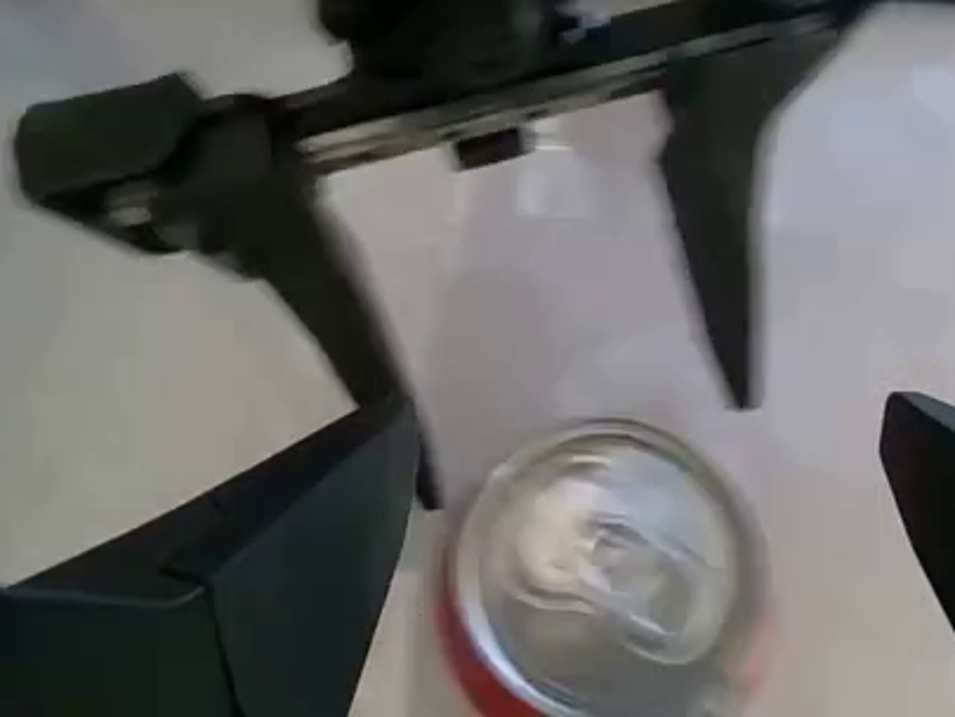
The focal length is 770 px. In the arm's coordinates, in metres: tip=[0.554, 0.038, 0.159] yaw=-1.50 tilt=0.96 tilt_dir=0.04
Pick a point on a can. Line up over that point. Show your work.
Can: pixel (602, 602)
Going straight down, the gripper lands at: (599, 639)
Gap right in the image ~ 0.001 m
Gap up in the image ~ 0.011 m
Image right, in the arm's axes = (cos(yaw), sin(yaw)) = (cos(-1.50), sin(-1.50)) = (0.071, -0.997)
Image up, in the arm's axes = (-sin(yaw), cos(yaw)) = (0.997, 0.071)
Move = gap right * image right + gap up * image up = 0.001 * (0.071, -0.997) + 0.011 * (0.997, 0.071) = (0.011, 0.000) m
Goal = tip + move = (0.554, 0.038) + (0.011, 0.000) = (0.565, 0.038) m
Length of the move = sqrt(0.011**2 + 0.000**2) = 0.011 m
Lined up to begin with (within 0.02 m)? 0.011 < 0.02, so yes
